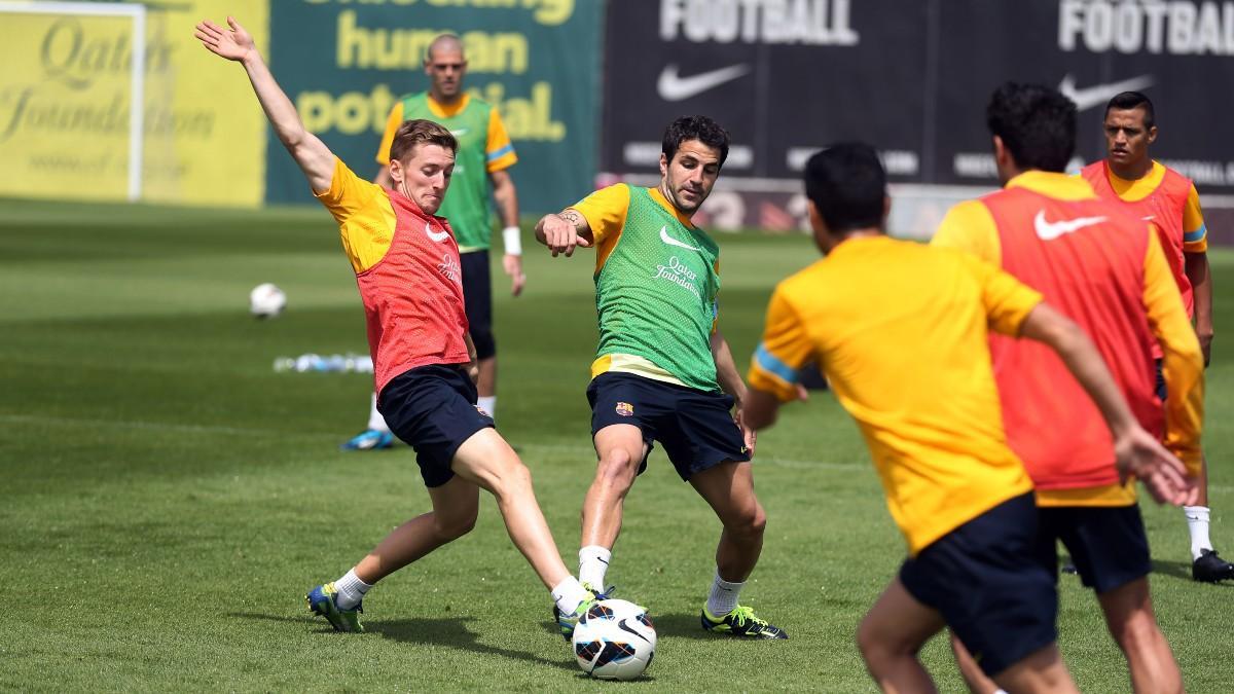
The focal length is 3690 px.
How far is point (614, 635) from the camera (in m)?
12.484
